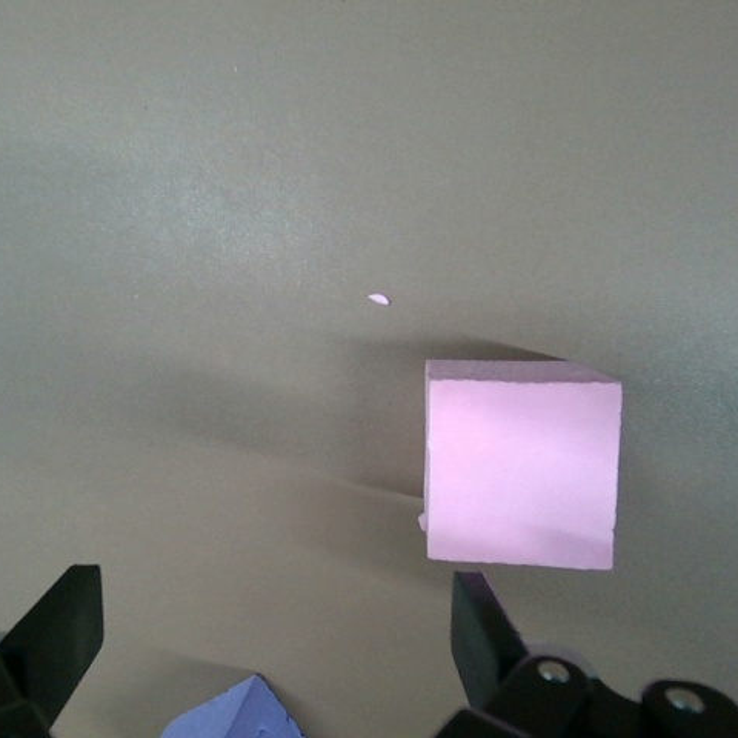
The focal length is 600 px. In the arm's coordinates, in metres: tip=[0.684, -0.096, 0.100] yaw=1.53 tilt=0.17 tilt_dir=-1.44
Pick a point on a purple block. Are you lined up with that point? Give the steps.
Purple block: at (246, 711)
Spot straight below the gripper: (331, 487)
Gap right in the image ≈ -0.037 m
Gap up in the image ≈ -0.099 m
Image right, in the arm's axes = (cos(yaw), sin(yaw)) = (cos(1.53), sin(1.53)) = (0.041, 0.999)
Image up, in the arm's axes = (-sin(yaw), cos(yaw)) = (-0.999, 0.041)
Move = gap right × image right + gap up × image up = -0.037 × (0.041, 0.999) + (-0.099) × (-0.999, 0.041) = (0.097, -0.041) m
New position = tip + move = (0.684, -0.096) + (0.097, -0.041) = (0.781, -0.137) m
Distance to move = √(0.097² + (-0.041)²) = 0.105 m
Lined up (within 0.02 m)? 0.105 ≥ 0.02, so no
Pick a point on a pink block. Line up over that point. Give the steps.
Pink block: at (523, 434)
Spot straight below the gripper: (331, 487)
Gap right in the image ≈ 0.071 m
Gap up in the image ≈ 0.039 m
Image right, in the arm's axes = (cos(yaw), sin(yaw)) = (cos(1.53), sin(1.53)) = (0.041, 0.999)
Image up, in the arm's axes = (-sin(yaw), cos(yaw)) = (-0.999, 0.041)
Move = gap right × image right + gap up × image up = 0.071 × (0.041, 0.999) + 0.039 × (-0.999, 0.041) = (-0.036, 0.073) m
New position = tip + move = (0.684, -0.096) + (-0.036, 0.073) = (0.648, -0.023) m
Distance to move = √((-0.036)² + 0.073²) = 0.081 m
Already lined up (within 0.02 m)? 0.081 ≥ 0.02, so no
